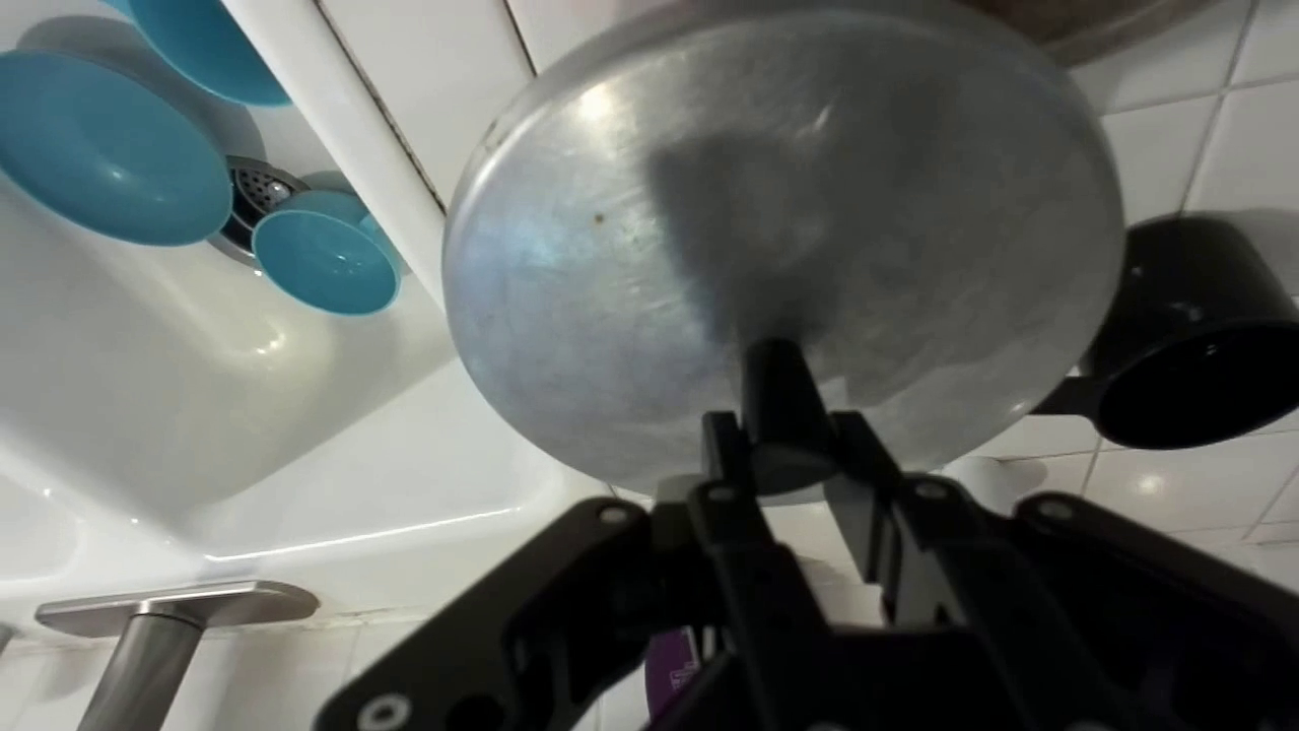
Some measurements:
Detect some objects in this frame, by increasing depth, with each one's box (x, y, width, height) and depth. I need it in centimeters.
- black mug: [1033, 216, 266, 234]; 29.0 cm
- blue cup: [104, 0, 185, 107]; 39.3 cm
- blue bowl: [0, 51, 232, 195]; 48.3 cm
- metal sink strainer: [213, 155, 96, 114]; 52.2 cm
- blue cup: [252, 191, 149, 125]; 54.1 cm
- white sink: [0, 0, 606, 635]; 59.6 cm

